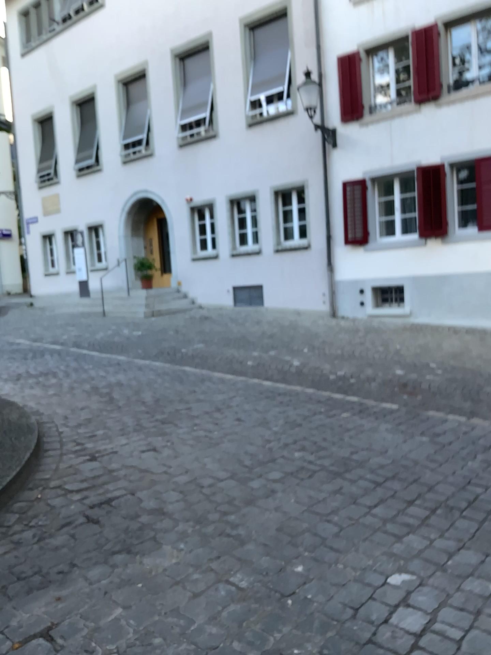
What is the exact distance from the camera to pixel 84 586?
2230mm

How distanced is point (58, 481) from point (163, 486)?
2.05 ft

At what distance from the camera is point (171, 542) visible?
2.58 m

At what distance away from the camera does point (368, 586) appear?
7.43ft

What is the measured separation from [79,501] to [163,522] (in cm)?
54

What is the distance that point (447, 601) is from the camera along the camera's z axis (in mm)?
2180

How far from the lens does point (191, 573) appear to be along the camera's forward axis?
2.33 metres

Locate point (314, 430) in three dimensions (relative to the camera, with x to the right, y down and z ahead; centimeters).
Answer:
(58, 90, 455)

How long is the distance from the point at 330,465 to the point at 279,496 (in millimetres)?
642

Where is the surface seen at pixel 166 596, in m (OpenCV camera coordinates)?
(-0.31, 1.09, 2.17)

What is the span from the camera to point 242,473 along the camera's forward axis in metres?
3.50

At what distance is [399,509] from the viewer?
9.85 feet

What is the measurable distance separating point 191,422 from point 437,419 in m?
2.14

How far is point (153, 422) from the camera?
465 centimetres

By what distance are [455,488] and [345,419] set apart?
1.64 meters

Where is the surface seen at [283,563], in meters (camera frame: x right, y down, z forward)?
(0.17, 1.07, 2.43)

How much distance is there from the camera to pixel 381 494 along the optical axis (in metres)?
3.20
